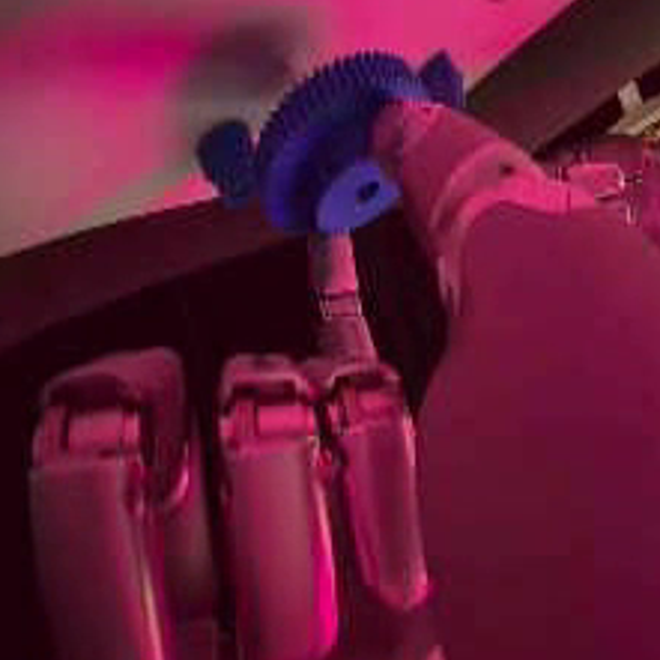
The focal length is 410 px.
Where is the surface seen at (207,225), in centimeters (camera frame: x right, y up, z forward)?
(-7.4, 4.9, 23.7)

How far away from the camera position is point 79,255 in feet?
0.579

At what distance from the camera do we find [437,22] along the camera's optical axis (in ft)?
0.495

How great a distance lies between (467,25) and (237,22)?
4.54 inches

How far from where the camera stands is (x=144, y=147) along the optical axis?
134 mm

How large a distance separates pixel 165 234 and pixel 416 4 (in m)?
0.156

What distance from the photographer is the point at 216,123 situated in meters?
0.146

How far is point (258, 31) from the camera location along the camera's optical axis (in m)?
0.114

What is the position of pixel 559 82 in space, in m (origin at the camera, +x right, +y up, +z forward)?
(0.203, 0.188, 0.300)

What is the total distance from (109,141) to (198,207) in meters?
0.090

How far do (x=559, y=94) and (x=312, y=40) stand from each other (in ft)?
1.110

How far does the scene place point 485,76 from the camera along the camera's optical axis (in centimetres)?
22.5

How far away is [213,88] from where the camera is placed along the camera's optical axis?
0.127 m

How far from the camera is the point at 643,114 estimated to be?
1.075m

